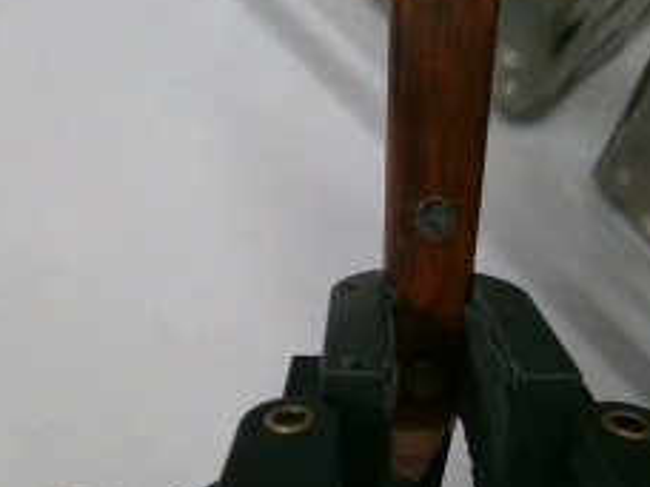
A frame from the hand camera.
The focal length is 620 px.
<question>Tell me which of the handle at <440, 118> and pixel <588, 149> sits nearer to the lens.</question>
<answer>handle at <440, 118></answer>
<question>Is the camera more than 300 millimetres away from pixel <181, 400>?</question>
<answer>Nope.</answer>
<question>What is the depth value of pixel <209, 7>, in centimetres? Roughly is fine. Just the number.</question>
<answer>21</answer>
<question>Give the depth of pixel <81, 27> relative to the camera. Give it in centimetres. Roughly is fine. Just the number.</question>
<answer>22</answer>
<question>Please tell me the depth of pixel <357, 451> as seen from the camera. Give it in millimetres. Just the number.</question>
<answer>70</answer>
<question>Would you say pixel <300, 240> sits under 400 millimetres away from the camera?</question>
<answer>Yep.</answer>
